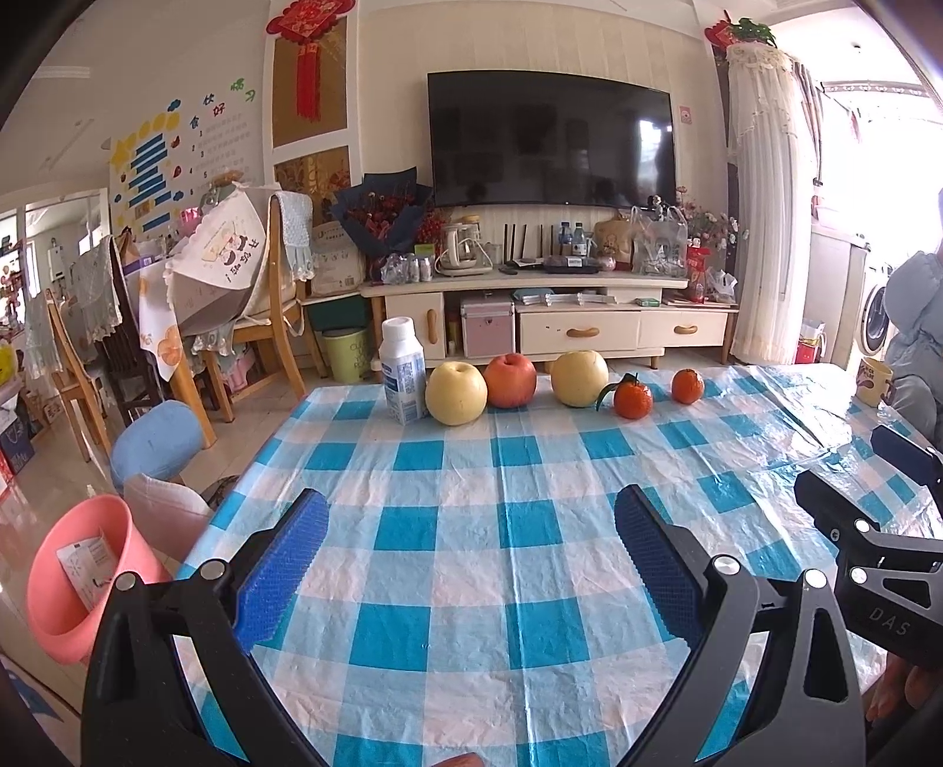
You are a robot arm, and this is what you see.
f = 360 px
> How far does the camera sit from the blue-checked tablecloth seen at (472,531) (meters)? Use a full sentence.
In camera coordinates, the blue-checked tablecloth seen at (472,531) has a depth of 0.31 meters.
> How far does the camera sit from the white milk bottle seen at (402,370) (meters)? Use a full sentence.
In camera coordinates, the white milk bottle seen at (402,370) has a depth of 0.45 meters.
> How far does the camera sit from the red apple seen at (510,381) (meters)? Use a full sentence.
In camera coordinates, the red apple seen at (510,381) has a depth of 0.48 meters.
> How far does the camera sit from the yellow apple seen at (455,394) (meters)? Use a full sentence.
In camera coordinates, the yellow apple seen at (455,394) has a depth of 0.45 meters.
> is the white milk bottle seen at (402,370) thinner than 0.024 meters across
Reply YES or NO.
NO
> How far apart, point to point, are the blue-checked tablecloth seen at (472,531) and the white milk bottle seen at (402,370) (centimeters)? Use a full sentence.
From the blue-checked tablecloth seen at (472,531) to the white milk bottle seen at (402,370) it is 22 centimeters.
